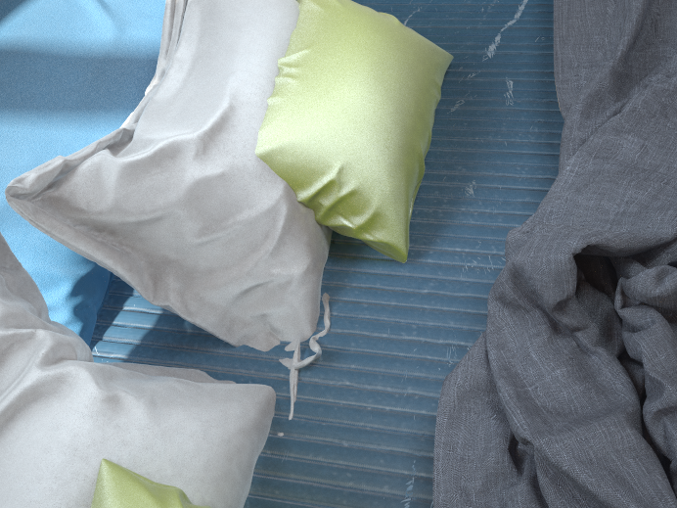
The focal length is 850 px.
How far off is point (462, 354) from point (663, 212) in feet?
1.10

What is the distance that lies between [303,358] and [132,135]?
42cm

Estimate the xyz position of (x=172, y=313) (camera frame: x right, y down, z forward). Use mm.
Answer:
(-253, 87, 1368)

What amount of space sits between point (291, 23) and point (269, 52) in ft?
0.32

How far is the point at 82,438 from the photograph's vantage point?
1.03m

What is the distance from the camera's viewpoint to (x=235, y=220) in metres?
1.24

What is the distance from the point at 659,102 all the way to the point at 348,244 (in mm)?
526

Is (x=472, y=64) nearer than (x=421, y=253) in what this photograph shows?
No

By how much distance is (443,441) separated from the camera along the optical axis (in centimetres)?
108

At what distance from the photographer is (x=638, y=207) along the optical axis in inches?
44.3

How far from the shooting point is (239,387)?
48.3 inches

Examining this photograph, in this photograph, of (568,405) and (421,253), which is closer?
(568,405)

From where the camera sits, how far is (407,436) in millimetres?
1181

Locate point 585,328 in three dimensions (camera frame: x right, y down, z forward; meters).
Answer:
(0.30, 0.09, 1.07)

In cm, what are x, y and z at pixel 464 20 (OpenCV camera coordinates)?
(26, -47, 169)

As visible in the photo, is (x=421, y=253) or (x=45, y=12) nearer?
(x=421, y=253)

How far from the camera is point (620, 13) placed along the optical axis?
146 cm

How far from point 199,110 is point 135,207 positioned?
0.61ft

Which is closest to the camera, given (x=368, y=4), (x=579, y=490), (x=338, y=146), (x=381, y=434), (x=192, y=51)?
(x=579, y=490)

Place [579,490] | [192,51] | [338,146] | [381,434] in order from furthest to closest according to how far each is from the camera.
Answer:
[192,51], [338,146], [381,434], [579,490]

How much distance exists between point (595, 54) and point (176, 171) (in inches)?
28.6

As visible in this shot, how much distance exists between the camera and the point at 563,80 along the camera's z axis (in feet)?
4.54

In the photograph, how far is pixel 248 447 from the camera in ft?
3.82
